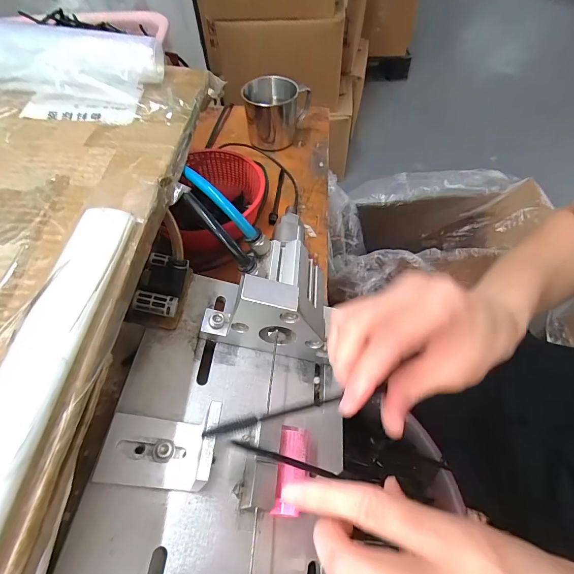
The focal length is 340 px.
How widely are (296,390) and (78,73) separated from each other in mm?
294

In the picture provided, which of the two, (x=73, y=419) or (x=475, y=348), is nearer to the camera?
(x=73, y=419)

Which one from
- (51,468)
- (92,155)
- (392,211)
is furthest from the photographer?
(392,211)

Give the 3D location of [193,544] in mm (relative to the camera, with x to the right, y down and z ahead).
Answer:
(-52, 145, 192)

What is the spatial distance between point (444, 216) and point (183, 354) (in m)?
0.83

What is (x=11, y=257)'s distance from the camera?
0.18m

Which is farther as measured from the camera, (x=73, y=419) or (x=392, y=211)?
(x=392, y=211)

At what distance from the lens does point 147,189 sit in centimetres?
21.4

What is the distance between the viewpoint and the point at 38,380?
13.9 centimetres

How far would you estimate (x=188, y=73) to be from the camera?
30.8 cm

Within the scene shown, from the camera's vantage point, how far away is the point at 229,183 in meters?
0.43

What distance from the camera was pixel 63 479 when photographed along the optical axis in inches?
5.42

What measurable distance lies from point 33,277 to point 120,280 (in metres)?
0.04

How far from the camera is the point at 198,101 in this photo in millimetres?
284

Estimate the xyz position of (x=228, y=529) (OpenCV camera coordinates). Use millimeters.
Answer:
(-34, 142, 201)

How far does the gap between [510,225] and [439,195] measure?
7.25 inches

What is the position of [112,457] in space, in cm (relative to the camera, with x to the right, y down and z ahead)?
(-10.1, 9.9, 19.7)

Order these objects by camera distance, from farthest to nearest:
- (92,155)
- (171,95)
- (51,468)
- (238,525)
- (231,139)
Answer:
(231,139)
(171,95)
(92,155)
(238,525)
(51,468)

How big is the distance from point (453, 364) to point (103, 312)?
7.21 inches

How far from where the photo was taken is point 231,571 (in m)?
0.19

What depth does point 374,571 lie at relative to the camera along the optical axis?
13.4 cm

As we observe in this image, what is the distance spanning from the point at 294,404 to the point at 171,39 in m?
2.01
